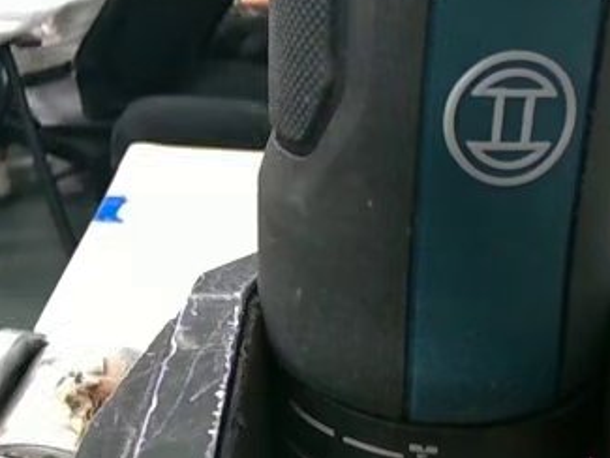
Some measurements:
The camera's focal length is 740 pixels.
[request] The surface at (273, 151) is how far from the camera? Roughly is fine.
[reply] 7 cm
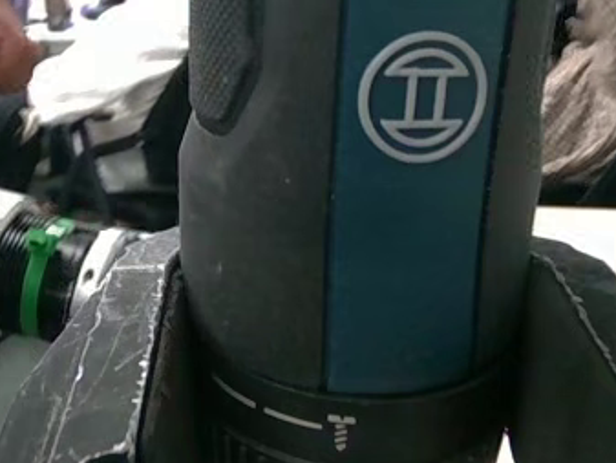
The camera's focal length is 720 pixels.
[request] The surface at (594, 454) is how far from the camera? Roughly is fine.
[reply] 7 cm
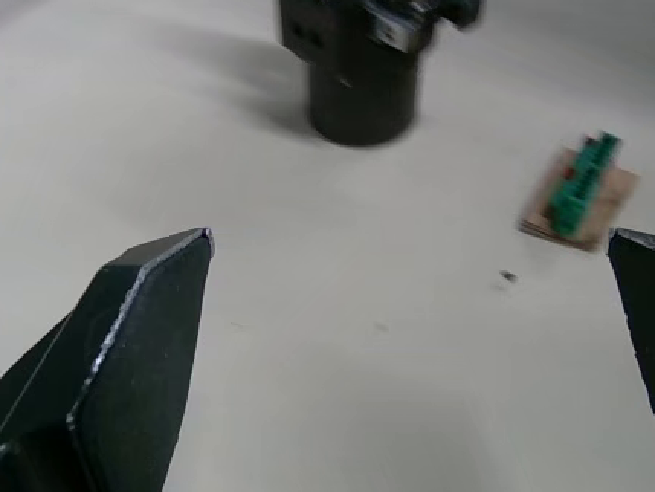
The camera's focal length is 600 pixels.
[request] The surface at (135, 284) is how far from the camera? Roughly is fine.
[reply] 7 cm
